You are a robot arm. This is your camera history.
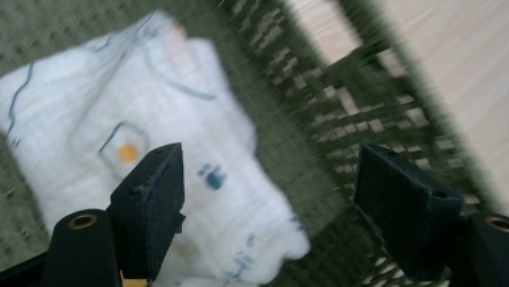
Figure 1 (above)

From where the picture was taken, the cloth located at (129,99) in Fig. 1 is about 148 mm away.
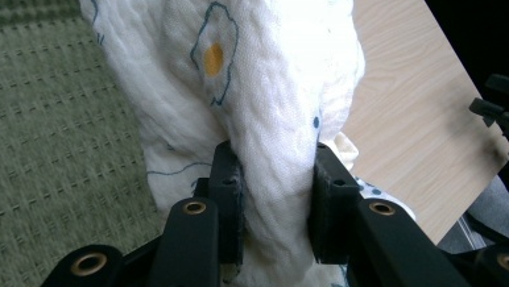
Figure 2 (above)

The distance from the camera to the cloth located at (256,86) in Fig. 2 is 81 mm.
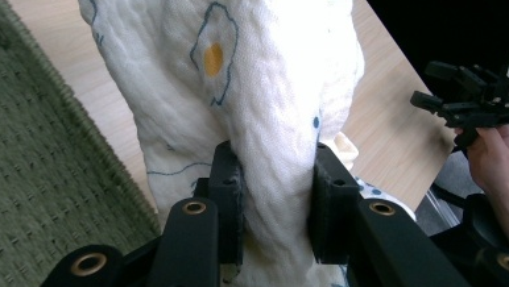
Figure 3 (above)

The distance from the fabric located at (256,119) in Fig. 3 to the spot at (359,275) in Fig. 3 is 48 mm.
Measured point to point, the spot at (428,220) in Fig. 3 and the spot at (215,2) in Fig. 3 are 1700 mm apart.
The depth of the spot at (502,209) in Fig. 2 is 1619 mm.
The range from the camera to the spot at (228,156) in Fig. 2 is 91 mm.
